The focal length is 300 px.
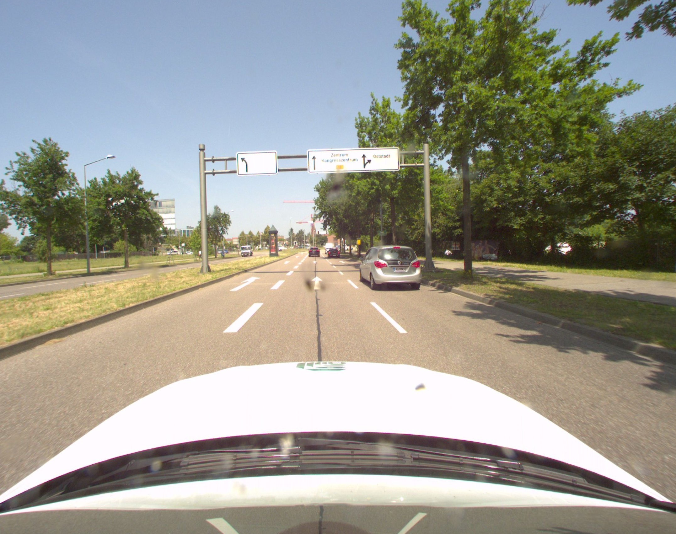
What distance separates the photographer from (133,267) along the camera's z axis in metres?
35.4

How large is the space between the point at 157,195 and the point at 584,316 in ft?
121

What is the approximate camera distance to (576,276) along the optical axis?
11867mm

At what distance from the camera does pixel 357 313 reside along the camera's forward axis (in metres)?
7.10

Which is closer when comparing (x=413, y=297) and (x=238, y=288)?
(x=413, y=297)

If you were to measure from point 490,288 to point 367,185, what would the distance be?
11.6m

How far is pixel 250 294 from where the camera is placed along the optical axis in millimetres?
9894

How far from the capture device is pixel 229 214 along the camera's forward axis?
62.5 meters

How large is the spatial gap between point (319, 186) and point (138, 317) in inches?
1487

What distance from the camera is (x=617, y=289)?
891 centimetres

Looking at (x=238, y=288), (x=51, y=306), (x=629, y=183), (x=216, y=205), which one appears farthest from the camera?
(x=216, y=205)

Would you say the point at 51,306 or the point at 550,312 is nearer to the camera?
the point at 550,312

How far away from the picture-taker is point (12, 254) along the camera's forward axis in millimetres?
73947

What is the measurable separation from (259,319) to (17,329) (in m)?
4.03

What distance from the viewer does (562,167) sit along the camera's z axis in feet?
60.6

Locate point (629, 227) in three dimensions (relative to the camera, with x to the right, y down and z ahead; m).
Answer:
(15.97, -2.17, 17.85)

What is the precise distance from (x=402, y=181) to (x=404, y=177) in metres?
0.37

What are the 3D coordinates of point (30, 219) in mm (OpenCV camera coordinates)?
(-20975, -3159, 19115)

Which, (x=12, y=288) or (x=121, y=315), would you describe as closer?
(x=121, y=315)

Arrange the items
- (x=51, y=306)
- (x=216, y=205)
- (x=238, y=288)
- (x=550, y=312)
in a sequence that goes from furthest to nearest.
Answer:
(x=216, y=205) → (x=238, y=288) → (x=51, y=306) → (x=550, y=312)

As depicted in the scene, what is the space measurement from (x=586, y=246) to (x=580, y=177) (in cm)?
425

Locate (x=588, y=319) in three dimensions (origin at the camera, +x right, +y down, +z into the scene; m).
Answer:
(4.41, 0.91, 5.81)

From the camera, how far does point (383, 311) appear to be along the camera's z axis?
735cm
